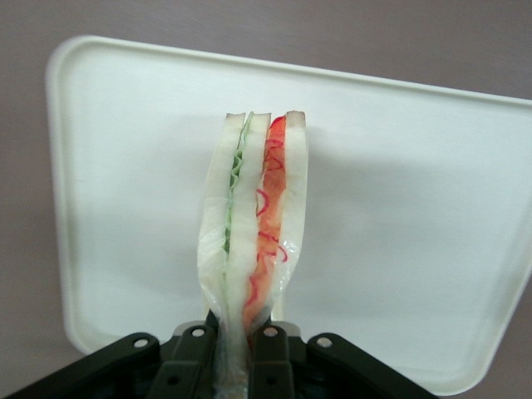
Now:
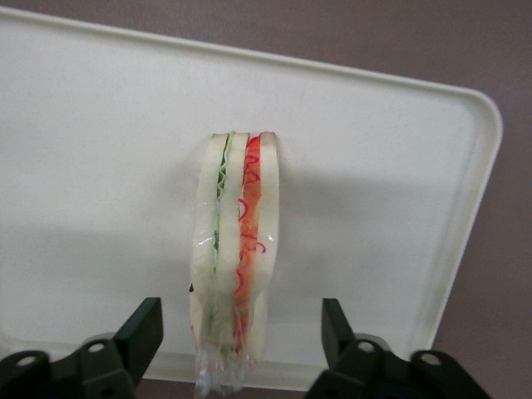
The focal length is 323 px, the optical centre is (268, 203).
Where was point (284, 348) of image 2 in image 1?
hidden
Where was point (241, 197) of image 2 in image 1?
moved
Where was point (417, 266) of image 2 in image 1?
[482, 273]
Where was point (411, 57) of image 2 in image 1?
[490, 73]
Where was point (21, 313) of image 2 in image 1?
[111, 311]
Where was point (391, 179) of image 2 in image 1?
[462, 191]
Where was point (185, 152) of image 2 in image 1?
hidden
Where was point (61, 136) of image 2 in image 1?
[152, 153]
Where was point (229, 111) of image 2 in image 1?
[310, 128]
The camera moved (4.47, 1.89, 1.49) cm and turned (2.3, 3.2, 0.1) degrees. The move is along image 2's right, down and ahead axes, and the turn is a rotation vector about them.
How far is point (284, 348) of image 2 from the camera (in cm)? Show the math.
Match in image 1: hidden, so can't triangulate
Depth ~ 28.2 cm
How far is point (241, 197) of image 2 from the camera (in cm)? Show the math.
Match in image 1: it moved, so can't triangulate
Depth ~ 19.3 cm
